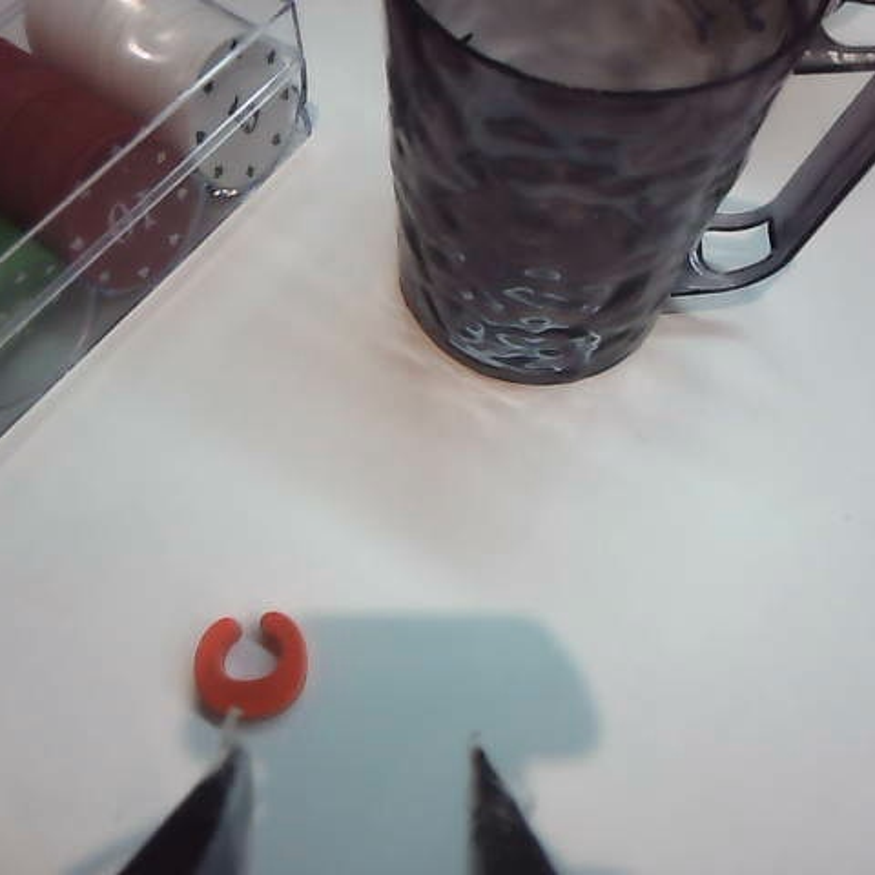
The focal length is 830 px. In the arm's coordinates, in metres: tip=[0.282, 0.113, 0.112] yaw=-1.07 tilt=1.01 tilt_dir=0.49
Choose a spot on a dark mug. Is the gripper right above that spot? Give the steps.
Dark mug: at (575, 135)
Where the gripper would land: (381, 796)
Error right in the picture ≈ 0.029 m
Error up in the picture ≈ 0.091 m
Picture right, in the arm's axes = (cos(yaw), sin(yaw)) = (cos(-1.07), sin(-1.07)) = (0.480, -0.877)
Picture up, in the arm's axes = (-sin(yaw), cos(yaw)) = (0.877, 0.480)
Move = error right * picture right + error up * picture up = 0.029 * (0.480, -0.877) + 0.091 * (0.877, 0.480) = (0.094, 0.018) m
Target = tip + move = (0.282, 0.113) + (0.094, 0.018) = (0.376, 0.131) m
Distance to move = sqrt(0.094^2 + 0.018^2) = 0.096 m
Lined up (within 0.02 m)? 0.096 >= 0.02, so no
